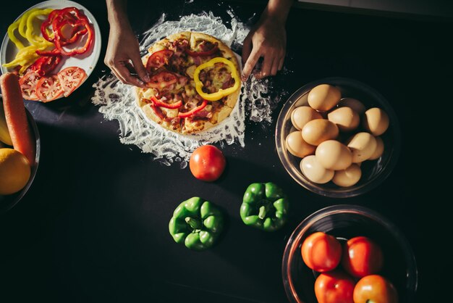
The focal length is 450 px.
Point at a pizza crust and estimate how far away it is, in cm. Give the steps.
Position in the image: (188, 121)
Edge pixels: (184, 133), (199, 32)
Apparent span = √((199 − 184)² + (133 − 32)²) = 102 px
Physical span ≈ 17.5 cm
Distance = focal length × physical span / apparent span = 450 × 17.5 / 102 = 77.2 cm
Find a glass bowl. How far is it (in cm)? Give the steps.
Position in the image: (366, 167)
Edge pixels: (278, 117), (396, 158)
Apparent span = √((396 − 278)² + (158 − 117)²) = 125 px
Physical span ≈ 19.5 cm
Distance = focal length × physical span / apparent span = 450 × 19.5 / 125 = 70.2 cm
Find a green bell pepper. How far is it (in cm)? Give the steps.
Position in the image: (196, 223)
Edge pixels: (168, 228), (223, 219)
Apparent span = √((223 − 168)² + (228 − 219)²) = 56 px
Physical span ≈ 8.8 cm
Distance = focal length × physical span / apparent span = 450 × 8.8 / 56 = 70.7 cm
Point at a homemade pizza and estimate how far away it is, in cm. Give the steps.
Position in the image: (189, 82)
Edge pixels: (155, 121), (223, 43)
Apparent span = √((223 − 155)² + (121 − 43)²) = 103 px
Physical span ≈ 18.2 cm
Distance = focal length × physical span / apparent span = 450 × 18.2 / 103 = 79.5 cm
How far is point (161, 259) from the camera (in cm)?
73.8
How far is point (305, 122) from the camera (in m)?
0.684
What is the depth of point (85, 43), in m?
0.839
